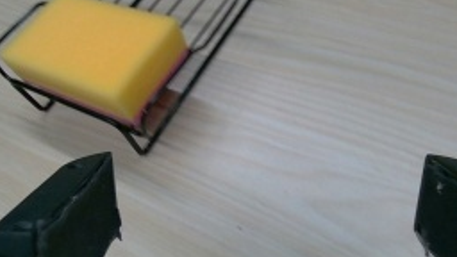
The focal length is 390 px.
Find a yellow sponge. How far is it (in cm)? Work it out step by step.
Location: (97, 50)
Edges: (74, 100), (113, 4)
Size in pixels = √((113 - 74)² + (100 - 4)²) = 104 px
Physical size ≈ 7.1 cm
Distance = focal length × physical size / size in pixels = 390 × 7.1 / 104 = 26.6 cm
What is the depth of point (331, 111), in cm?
27.2
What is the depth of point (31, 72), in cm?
26.0
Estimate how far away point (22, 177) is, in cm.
29.2
